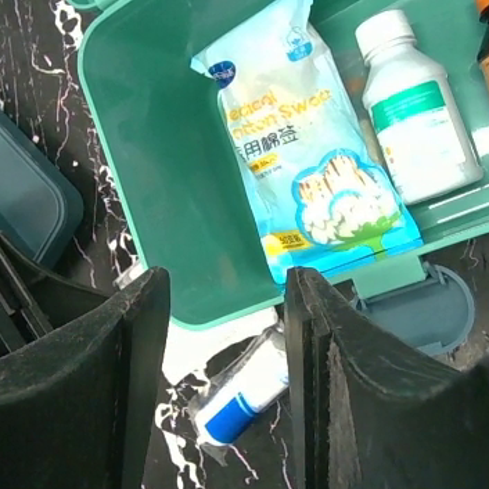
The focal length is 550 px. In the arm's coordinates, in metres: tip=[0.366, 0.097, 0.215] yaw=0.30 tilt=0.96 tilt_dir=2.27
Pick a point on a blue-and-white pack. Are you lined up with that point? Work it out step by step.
Blue-and-white pack: pixel (330, 211)
Going straight down, the gripper lands at: (380, 240)
Gap right in the picture ≈ -0.027 m
Gap up in the picture ≈ 0.016 m
Picture right, in the arm's axes = (cos(yaw), sin(yaw)) = (cos(0.30), sin(0.30)) = (0.955, 0.296)
Picture up, in the arm's axes = (-sin(yaw), cos(yaw)) = (-0.296, 0.955)
Move = gap right * picture right + gap up * picture up = -0.027 * (0.955, 0.296) + 0.016 * (-0.296, 0.955) = (-0.031, 0.007) m
Target = tip + move = (0.366, 0.097) + (-0.031, 0.007) = (0.335, 0.104) m
Distance to move = sqrt((-0.031)^2 + 0.007^2) = 0.032 m
Lined up (within 0.02 m)? 0.032 >= 0.02, so no
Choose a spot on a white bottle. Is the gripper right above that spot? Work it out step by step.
White bottle: pixel (431, 161)
Going straight down, the gripper lands at: (380, 240)
Gap right in the picture ≈ 0.028 m
Gap up in the picture ≈ 0.040 m
Picture right, in the arm's axes = (cos(yaw), sin(yaw)) = (cos(0.30), sin(0.30)) = (0.955, 0.296)
Picture up, in the arm's axes = (-sin(yaw), cos(yaw)) = (-0.296, 0.955)
Move = gap right * picture right + gap up * picture up = 0.028 * (0.955, 0.296) + 0.040 * (-0.296, 0.955) = (0.015, 0.046) m
Target = tip + move = (0.366, 0.097) + (0.015, 0.046) = (0.381, 0.143) m
Distance to move = sqrt(0.015^2 + 0.046^2) = 0.048 m
Lined up (within 0.02 m)? 0.048 >= 0.02, so no
